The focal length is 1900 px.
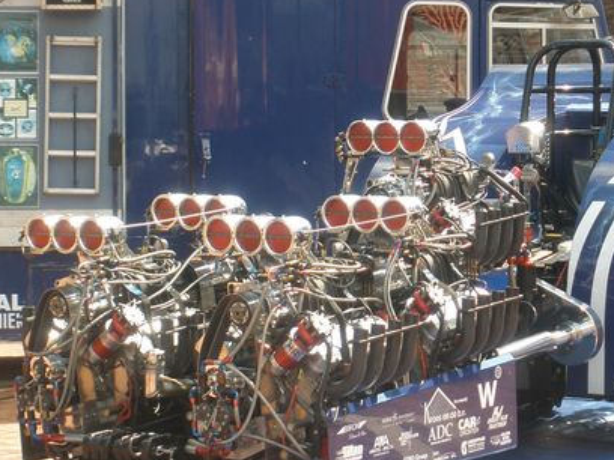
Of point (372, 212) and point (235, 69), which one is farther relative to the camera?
point (235, 69)

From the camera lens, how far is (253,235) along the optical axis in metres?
7.39

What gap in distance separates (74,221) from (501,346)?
2.08 meters

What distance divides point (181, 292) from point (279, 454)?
87 centimetres

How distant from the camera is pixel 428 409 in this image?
7961 mm

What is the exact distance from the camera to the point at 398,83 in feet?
42.5

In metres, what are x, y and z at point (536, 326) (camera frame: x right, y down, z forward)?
(1.11, 0.47, 9.14)

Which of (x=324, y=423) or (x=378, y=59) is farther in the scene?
(x=378, y=59)

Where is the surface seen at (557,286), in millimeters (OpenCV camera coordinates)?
(1268, 285, 9553)

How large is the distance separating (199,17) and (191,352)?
5.12 metres

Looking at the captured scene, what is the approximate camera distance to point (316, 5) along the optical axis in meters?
12.7

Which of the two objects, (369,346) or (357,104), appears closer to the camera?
(369,346)

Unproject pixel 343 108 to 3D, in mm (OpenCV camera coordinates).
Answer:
(248, -815, 12786)

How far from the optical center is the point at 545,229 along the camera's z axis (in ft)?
33.4

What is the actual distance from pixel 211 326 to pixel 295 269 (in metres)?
0.40

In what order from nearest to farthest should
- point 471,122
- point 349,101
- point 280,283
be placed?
point 280,283 < point 471,122 < point 349,101

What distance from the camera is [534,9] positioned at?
1335 cm

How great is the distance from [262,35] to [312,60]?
1.24ft

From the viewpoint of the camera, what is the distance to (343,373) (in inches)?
294

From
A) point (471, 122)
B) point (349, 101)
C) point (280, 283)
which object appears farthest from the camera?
point (349, 101)

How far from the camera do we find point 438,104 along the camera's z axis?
13112 millimetres

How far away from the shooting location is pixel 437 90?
13.1m

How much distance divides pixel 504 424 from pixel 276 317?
5.33ft
